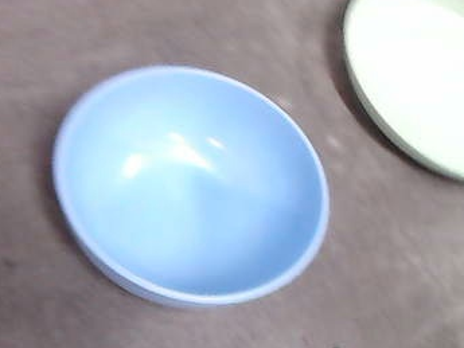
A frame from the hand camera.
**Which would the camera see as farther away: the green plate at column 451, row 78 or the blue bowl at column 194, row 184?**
The green plate.

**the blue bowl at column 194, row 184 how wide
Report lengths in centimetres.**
13.9 cm.

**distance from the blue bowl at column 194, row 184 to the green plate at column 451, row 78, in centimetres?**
26.5 cm.

